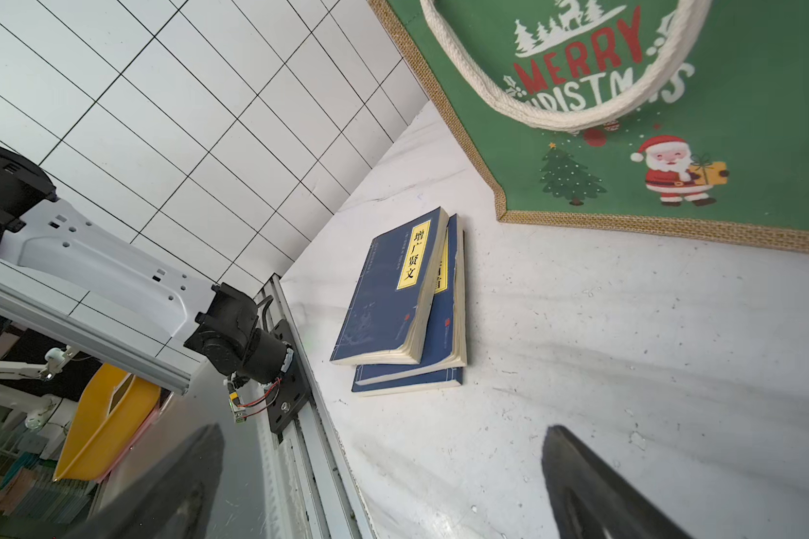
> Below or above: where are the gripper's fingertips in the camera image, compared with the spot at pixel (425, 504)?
above
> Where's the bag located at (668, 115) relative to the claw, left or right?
right
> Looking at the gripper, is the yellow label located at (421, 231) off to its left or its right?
right
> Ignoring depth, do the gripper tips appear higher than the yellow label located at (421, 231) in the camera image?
no
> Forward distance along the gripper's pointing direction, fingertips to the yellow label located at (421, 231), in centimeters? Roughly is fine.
32
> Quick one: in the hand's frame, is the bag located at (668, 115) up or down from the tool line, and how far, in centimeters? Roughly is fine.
up by 7
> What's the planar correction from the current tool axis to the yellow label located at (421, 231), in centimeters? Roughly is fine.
right by 5; down by 7
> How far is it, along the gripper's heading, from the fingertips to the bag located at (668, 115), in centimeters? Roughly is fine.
15
